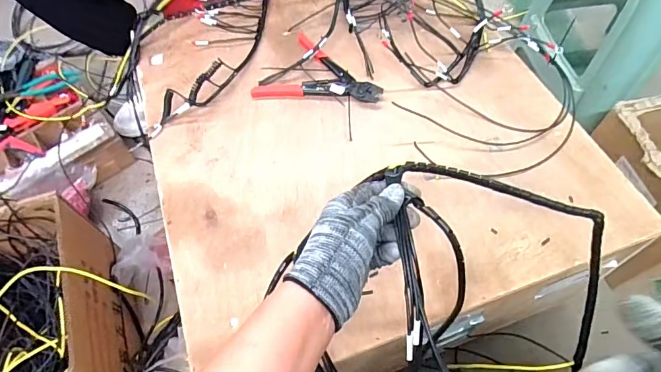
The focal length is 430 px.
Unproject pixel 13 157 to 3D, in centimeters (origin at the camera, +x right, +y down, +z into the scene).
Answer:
(-66.7, -5.9, 91.5)

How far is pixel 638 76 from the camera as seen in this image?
780 millimetres

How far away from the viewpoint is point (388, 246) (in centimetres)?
38.9

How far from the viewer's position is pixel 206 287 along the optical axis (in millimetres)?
526

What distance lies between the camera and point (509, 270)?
52.7cm

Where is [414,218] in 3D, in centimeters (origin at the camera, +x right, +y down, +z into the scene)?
(7.5, 2.9, 38.7)

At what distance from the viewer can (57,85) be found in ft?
3.265

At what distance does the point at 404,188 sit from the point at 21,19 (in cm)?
137.7

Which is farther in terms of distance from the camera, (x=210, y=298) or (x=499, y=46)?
(x=499, y=46)

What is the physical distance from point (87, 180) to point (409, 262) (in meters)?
0.788

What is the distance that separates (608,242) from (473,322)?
19.9 cm

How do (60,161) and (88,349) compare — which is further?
(60,161)

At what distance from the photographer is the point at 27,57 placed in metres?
1.052

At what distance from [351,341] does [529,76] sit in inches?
19.73

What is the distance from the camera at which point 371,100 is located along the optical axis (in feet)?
2.185

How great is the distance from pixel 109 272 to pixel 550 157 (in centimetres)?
72.1

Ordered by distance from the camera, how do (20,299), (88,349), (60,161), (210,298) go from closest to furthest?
(210,298) < (88,349) < (20,299) < (60,161)

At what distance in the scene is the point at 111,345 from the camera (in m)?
0.663

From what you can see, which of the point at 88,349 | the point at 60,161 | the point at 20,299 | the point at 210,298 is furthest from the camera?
the point at 60,161

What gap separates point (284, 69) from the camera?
713 millimetres

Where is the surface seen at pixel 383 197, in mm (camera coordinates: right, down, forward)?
(45, 10, 371)

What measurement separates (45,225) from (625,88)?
102.9cm

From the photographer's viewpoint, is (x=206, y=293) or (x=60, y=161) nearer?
(x=206, y=293)
